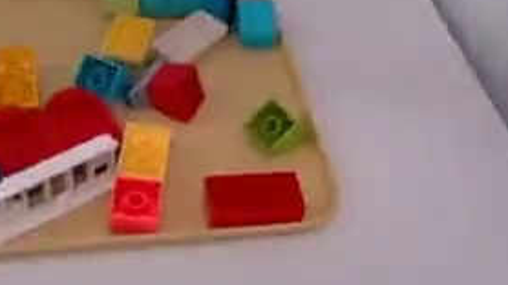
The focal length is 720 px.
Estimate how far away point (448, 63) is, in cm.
63.9
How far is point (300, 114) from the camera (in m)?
0.567
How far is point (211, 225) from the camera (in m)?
0.474
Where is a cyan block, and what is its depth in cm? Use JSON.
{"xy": [256, 8], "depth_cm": 60.8}
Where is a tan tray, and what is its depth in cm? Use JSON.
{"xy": [61, 21], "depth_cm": 61.3}
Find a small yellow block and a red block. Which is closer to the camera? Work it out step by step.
Small yellow block: at (130, 33), depth ≈ 57.9 cm
Red block: at (240, 200), depth ≈ 47.6 cm
Compare the depths: 47.6 < 57.9
Closer: red block
